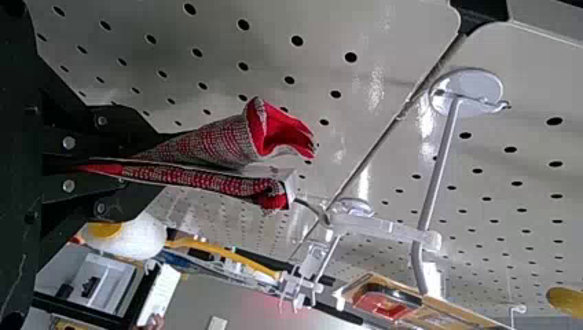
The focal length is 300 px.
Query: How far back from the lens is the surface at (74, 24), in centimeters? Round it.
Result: 18 centimeters
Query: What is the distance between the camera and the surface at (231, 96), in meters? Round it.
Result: 0.20 meters
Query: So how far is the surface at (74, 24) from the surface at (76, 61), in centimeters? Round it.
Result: 4 centimeters
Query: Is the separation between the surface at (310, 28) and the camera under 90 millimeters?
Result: No
